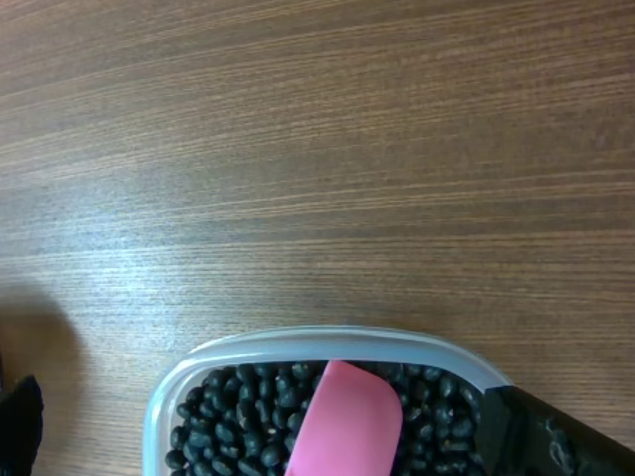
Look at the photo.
(1) Need to know the nearer one: the spot at pixel x=52, y=177 or the spot at pixel x=374, y=92.
Solution: the spot at pixel x=374, y=92
(2) Need to know the nearer one: the spot at pixel x=566, y=448 or the spot at pixel x=511, y=207.
Solution: the spot at pixel x=566, y=448
(3) Need to know the nearer one: the spot at pixel x=604, y=287 or the spot at pixel x=115, y=217.
Solution: the spot at pixel x=604, y=287
(4) What distance is the spot at pixel x=634, y=344 from the camera at?
Solution: ~0.222 meters
